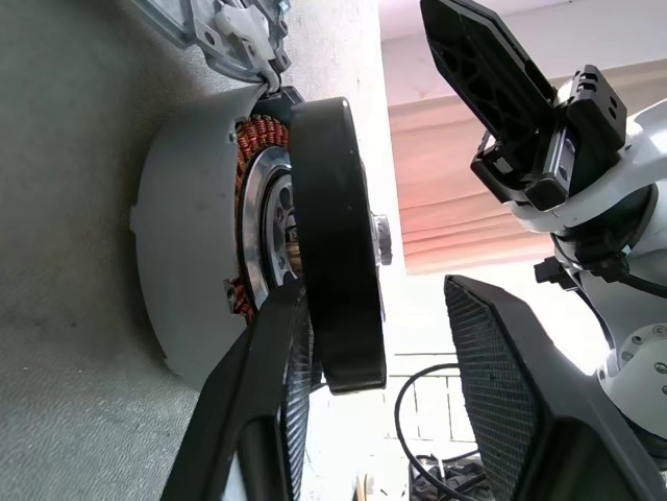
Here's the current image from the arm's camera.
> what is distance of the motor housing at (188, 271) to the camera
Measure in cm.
Estimated at 9.1 cm.
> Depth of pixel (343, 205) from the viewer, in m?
Roughly 0.089 m from the viewpoint.
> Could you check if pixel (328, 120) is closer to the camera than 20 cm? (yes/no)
Yes.
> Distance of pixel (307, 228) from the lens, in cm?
The depth is 9.0 cm.
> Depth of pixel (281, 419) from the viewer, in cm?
It's roughly 6.5 cm from the lens.
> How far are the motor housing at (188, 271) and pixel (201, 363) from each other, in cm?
Around 2.4 cm.
